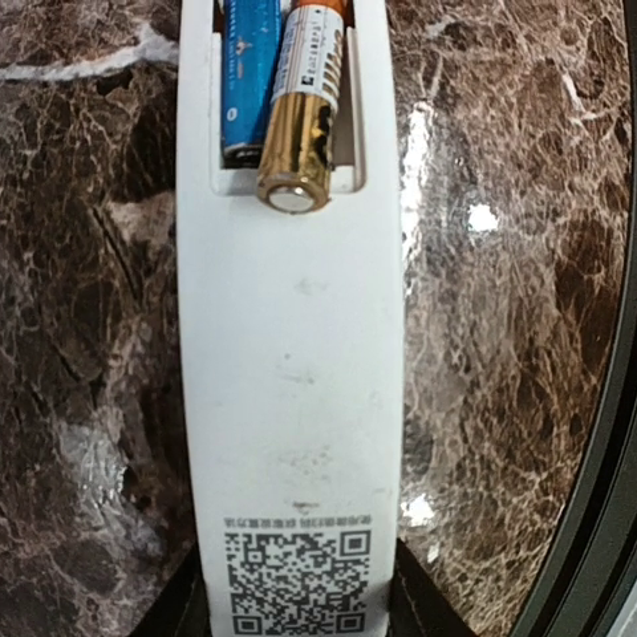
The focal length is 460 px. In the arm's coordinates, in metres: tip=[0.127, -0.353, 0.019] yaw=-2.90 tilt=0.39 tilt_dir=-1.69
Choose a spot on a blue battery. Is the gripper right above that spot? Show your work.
Blue battery: pixel (254, 20)
Where the gripper would land: (299, 561)
Gap right in the image ≈ -0.009 m
Gap up in the image ≈ 0.105 m
Image right, in the arm's axes = (cos(yaw), sin(yaw)) = (cos(-2.90), sin(-2.90)) = (-0.971, -0.239)
Image up, in the arm's axes = (-sin(yaw), cos(yaw)) = (0.239, -0.971)
Move = gap right * image right + gap up * image up = -0.009 * (-0.971, -0.239) + 0.105 * (0.239, -0.971) = (0.034, -0.100) m
Target = tip + move = (0.127, -0.353) + (0.034, -0.100) = (0.161, -0.453) m
Distance to move = sqrt(0.034^2 + (-0.100)^2) = 0.106 m
Lined up (within 0.02 m)? 0.106 >= 0.02, so no
